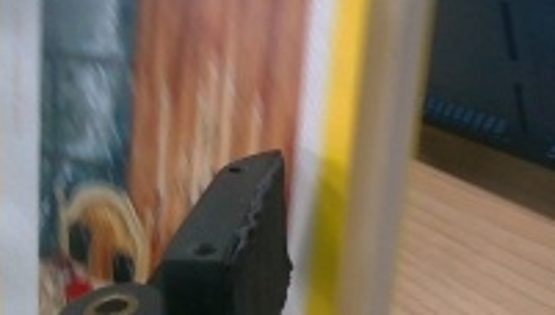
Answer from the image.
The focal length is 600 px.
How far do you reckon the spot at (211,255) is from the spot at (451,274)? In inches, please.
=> 6.7
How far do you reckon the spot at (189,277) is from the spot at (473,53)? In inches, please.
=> 8.1
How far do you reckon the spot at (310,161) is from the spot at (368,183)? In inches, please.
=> 0.5
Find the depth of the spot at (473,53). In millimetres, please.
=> 244
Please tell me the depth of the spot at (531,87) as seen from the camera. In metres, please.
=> 0.225
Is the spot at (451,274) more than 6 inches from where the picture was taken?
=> Yes
